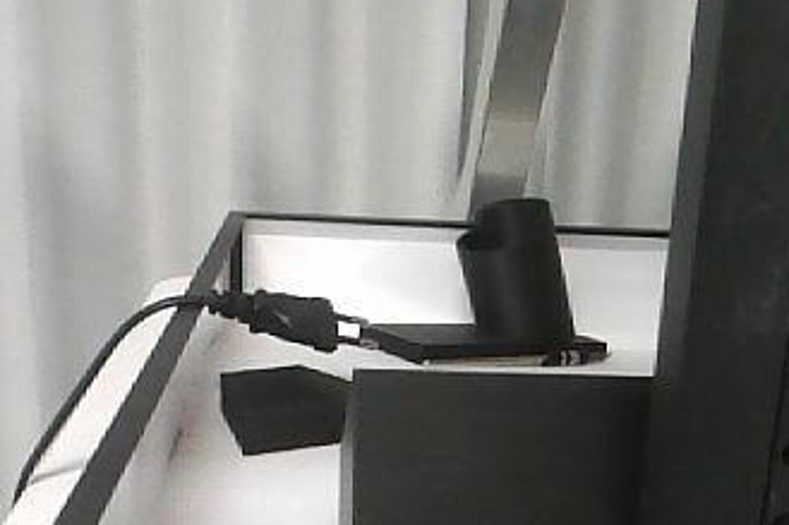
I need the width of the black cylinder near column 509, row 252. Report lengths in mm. ~50 millimeters
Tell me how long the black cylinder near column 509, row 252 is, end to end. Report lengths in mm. ~75 millimeters
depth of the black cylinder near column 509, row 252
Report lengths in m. ~0.600 meters
